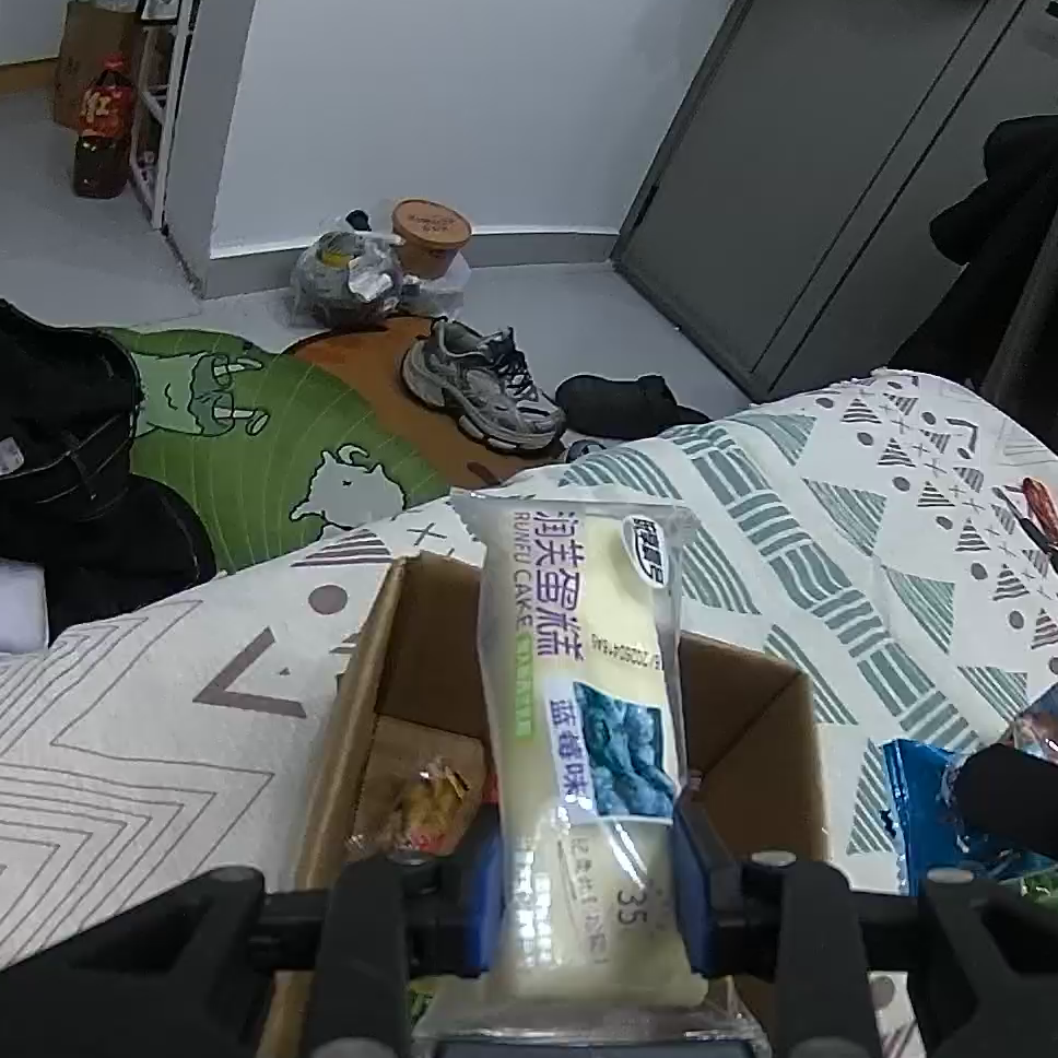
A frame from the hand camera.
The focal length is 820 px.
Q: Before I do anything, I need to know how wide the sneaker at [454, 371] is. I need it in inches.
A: Looks like 5.4 inches.
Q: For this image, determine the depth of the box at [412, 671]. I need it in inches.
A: 12.1 inches.
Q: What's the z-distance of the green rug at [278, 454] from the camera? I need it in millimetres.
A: About 998 millimetres.
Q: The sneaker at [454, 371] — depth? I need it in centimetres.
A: It's roughly 111.1 centimetres from the lens.
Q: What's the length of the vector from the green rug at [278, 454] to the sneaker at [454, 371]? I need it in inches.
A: My estimate is 11.0 inches.
